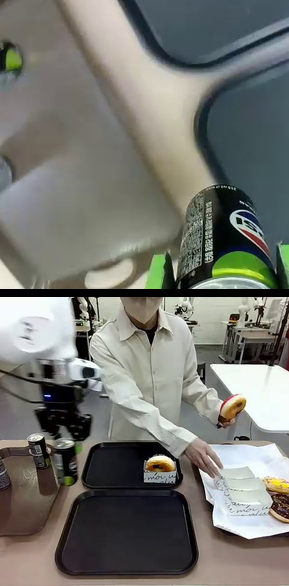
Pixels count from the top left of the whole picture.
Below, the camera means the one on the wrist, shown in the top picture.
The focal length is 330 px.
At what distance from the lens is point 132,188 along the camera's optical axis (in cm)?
37.7

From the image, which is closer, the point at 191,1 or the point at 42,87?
the point at 191,1

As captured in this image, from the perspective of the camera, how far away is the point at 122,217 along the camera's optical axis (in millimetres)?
391

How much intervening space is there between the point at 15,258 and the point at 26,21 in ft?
1.074

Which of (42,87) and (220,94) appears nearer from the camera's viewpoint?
(220,94)

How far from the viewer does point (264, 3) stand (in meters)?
0.283

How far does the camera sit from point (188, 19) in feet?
1.000

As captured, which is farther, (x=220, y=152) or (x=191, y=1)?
(x=220, y=152)

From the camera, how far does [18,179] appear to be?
0.405 meters

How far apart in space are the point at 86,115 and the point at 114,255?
188 millimetres

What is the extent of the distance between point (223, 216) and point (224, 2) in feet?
0.720

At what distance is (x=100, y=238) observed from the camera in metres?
0.409

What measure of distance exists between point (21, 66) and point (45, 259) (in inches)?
10.56

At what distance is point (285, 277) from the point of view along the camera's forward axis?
0.120 metres

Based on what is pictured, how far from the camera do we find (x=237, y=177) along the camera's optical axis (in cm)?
34.7

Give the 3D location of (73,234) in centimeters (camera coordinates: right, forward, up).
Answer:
(-9.7, 41.6, -11.7)

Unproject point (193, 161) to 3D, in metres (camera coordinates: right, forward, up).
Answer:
(0.053, 0.354, -0.019)

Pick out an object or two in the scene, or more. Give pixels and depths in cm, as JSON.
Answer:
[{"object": "dark can", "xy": [221, 241], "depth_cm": 14.6}]
